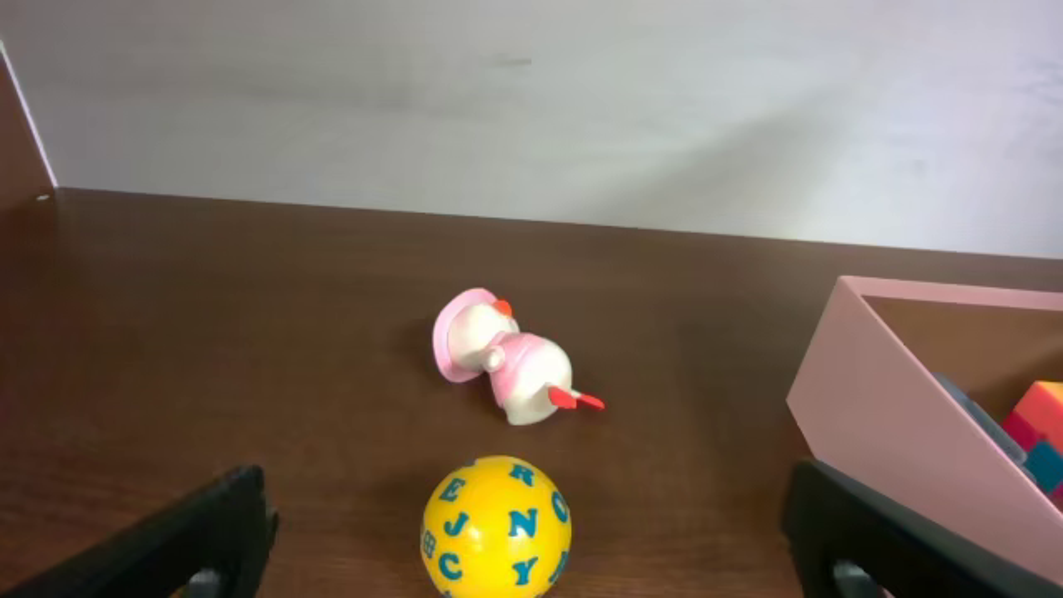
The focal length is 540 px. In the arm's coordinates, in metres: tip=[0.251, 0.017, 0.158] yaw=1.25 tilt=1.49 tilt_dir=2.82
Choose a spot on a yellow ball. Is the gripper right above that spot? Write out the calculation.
Yellow ball: pixel (495, 529)
Where the gripper would land: below the picture
Gap right in the picture ~ -0.006 m
Gap up in the picture ~ 0.075 m
Picture right, in the arm's axes = (cos(yaw), sin(yaw)) = (cos(1.25), sin(1.25)) = (0.315, 0.949)
Picture up, in the arm's axes = (-sin(yaw), cos(yaw)) = (-0.949, 0.315)
Move = gap right * picture right + gap up * picture up = -0.006 * (0.315, 0.949) + 0.075 * (-0.949, 0.315) = (-0.073, 0.018) m
Goal = tip + move = (0.251, 0.017) + (-0.073, 0.018) = (0.178, 0.035) m
Length of the move = sqrt((-0.073)**2 + 0.018**2) = 0.075 m
Lined up (within 0.02 m)? 0.075 >= 0.02, so no
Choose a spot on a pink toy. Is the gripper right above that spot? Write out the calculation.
Pink toy: pixel (482, 343)
Where the gripper would land: below the picture
Gap right in the picture ~ -0.024 m
Gap up in the picture ~ 0.222 m
Picture right, in the arm's axes = (cos(yaw), sin(yaw)) = (cos(1.25), sin(1.25)) = (0.315, 0.949)
Picture up, in the arm's axes = (-sin(yaw), cos(yaw)) = (-0.949, 0.315)
Move = gap right * picture right + gap up * picture up = -0.024 * (0.315, 0.949) + 0.222 * (-0.949, 0.315) = (-0.218, 0.047) m
Goal = tip + move = (0.251, 0.017) + (-0.218, 0.047) = (0.033, 0.064) m
Length of the move = sqrt((-0.218)**2 + 0.047**2) = 0.223 m
Lined up (within 0.02 m)? 0.223 >= 0.02, so no
